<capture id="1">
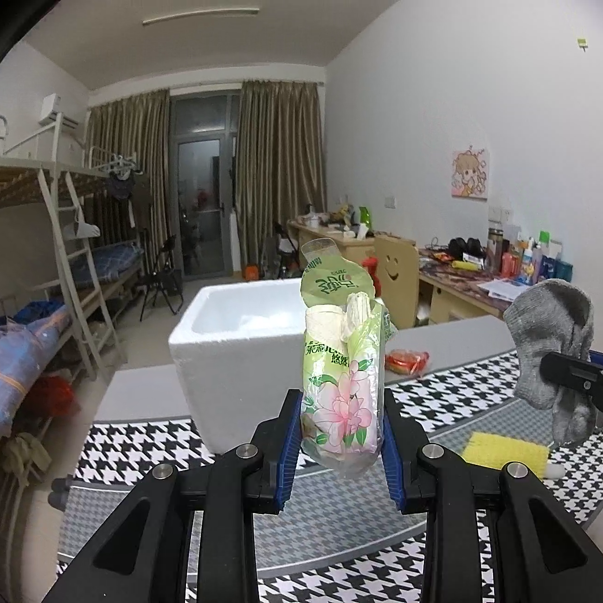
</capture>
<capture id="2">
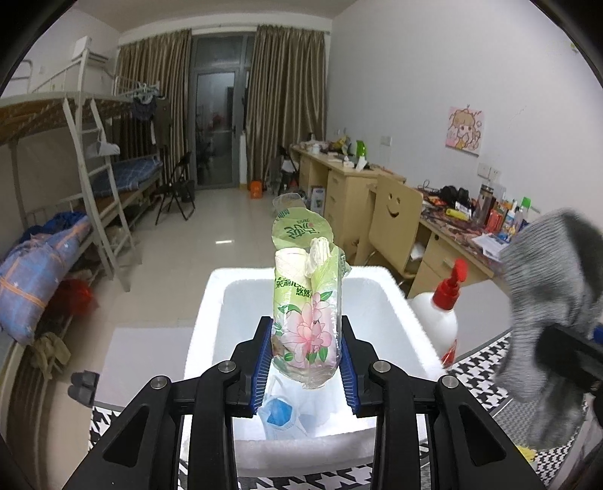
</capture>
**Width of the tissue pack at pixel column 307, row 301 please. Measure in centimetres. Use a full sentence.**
The width of the tissue pack at pixel column 307, row 301 is 3.3 cm.

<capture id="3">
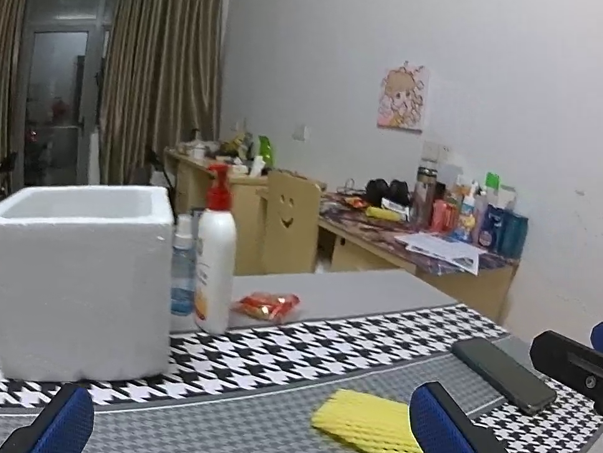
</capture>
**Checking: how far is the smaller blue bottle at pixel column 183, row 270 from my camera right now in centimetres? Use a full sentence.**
In this image, the depth of the smaller blue bottle at pixel column 183, row 270 is roughly 47.2 cm.

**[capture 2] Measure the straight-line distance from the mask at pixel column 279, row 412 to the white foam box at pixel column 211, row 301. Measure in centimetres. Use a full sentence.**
The estimated distance from the white foam box at pixel column 211, row 301 to the mask at pixel column 279, row 412 is 10.4 cm.

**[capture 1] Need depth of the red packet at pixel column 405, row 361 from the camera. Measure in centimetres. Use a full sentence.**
The image puts the red packet at pixel column 405, row 361 at a depth of 46.5 cm.

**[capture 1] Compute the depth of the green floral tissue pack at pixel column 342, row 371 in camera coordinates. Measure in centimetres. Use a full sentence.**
The green floral tissue pack at pixel column 342, row 371 appears at a camera distance of 11.0 cm.

